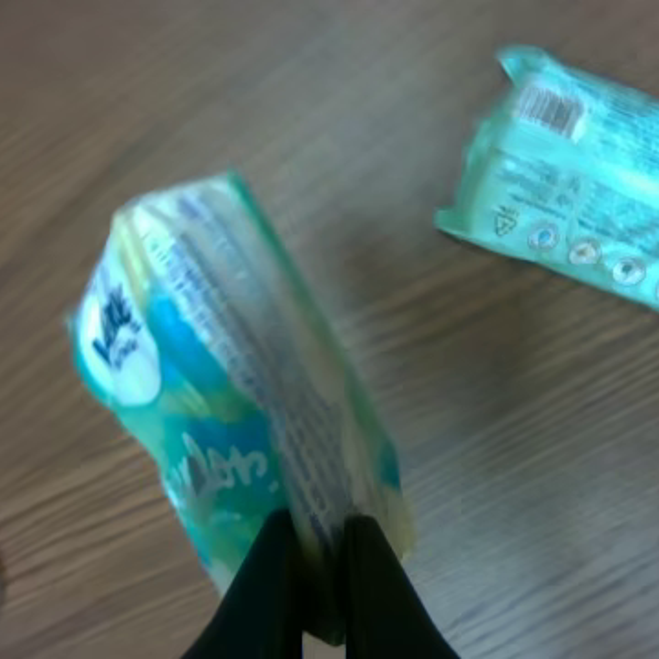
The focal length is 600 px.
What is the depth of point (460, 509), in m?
0.29
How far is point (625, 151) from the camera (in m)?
0.24
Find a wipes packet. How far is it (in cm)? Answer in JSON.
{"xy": [614, 191], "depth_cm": 23.7}
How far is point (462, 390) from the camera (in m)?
0.28
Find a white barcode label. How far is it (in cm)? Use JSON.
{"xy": [546, 108], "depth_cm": 23.6}
